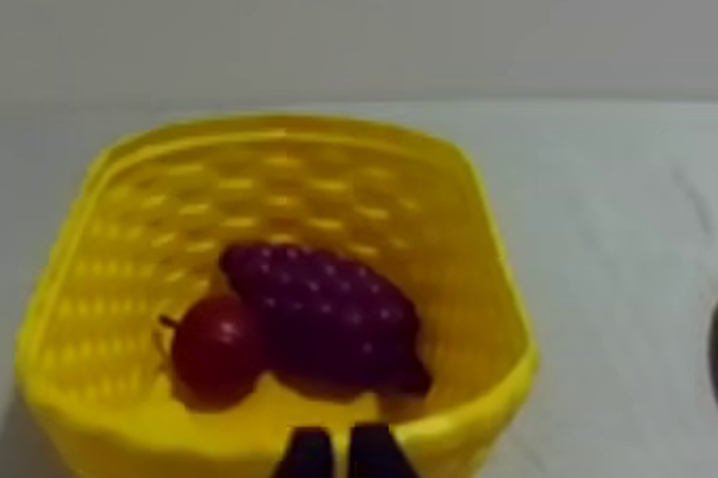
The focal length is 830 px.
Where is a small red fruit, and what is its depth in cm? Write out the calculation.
Pixel: (215, 343)
Edges: (199, 302), (234, 405)
Span in pixels = sqrt((234 - 199)^2 + (405 - 302)^2) = 109 px
Actual span ≈ 5.3 cm
Distance = focal length * actual span / span in pixels = 830 * 5.3 / 109 = 40.4 cm
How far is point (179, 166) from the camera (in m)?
0.430
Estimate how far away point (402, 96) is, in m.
0.722
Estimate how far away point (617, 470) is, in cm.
36.9
